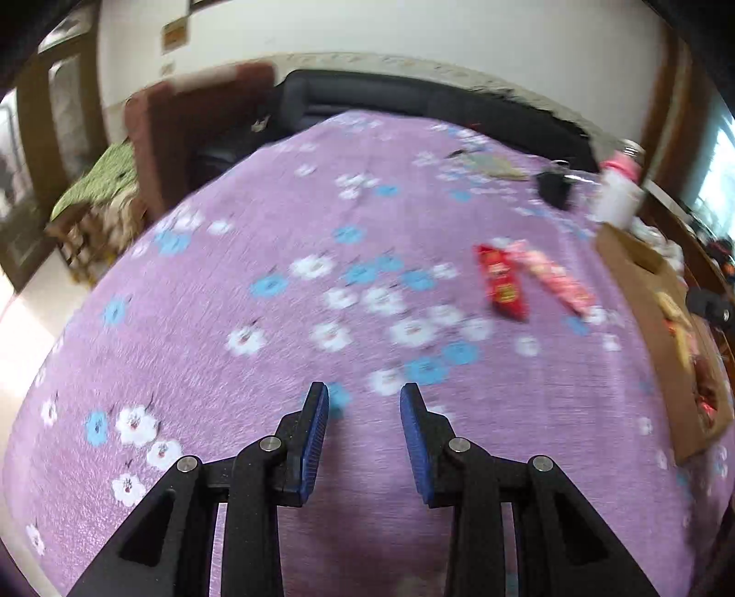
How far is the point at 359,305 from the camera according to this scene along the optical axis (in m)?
0.18

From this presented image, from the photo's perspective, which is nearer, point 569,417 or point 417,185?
point 569,417

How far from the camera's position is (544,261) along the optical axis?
0.686ft

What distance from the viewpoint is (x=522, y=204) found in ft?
1.04

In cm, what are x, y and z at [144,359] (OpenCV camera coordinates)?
(-12.8, 2.5, 12.8)

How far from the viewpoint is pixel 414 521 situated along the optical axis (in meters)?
0.10

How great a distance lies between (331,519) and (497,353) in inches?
5.33

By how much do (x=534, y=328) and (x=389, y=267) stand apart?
120mm

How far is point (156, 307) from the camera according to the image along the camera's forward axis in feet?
0.49

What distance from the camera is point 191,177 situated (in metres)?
1.02

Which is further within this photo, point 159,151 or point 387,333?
point 159,151

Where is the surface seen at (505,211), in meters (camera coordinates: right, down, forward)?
(0.171, -0.126, 0.291)

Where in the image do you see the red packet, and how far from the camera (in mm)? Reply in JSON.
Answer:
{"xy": [503, 287], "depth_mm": 185}

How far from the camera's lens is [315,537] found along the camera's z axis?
92mm

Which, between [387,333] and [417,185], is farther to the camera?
[417,185]

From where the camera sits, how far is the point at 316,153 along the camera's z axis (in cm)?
32.7

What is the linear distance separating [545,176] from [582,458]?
405 millimetres

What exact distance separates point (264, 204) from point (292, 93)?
4.730 feet

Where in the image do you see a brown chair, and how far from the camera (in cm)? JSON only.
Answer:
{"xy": [183, 138], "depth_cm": 86.1}
